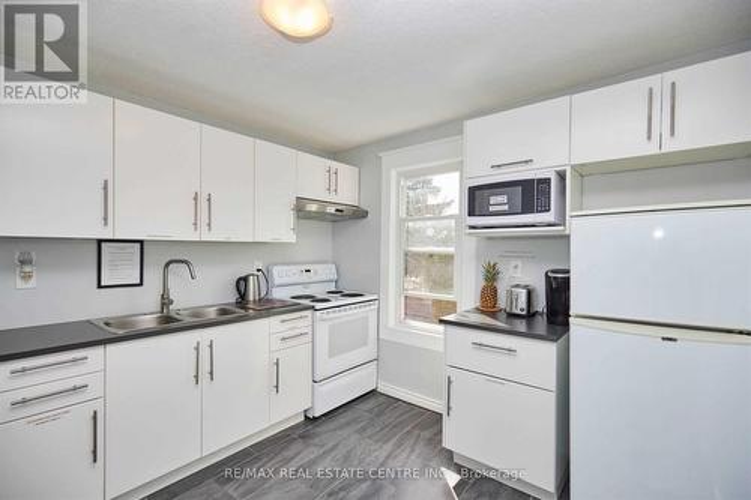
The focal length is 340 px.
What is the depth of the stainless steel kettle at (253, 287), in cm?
285.5
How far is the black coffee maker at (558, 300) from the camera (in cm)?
209.2
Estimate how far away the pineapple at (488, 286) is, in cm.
254.5
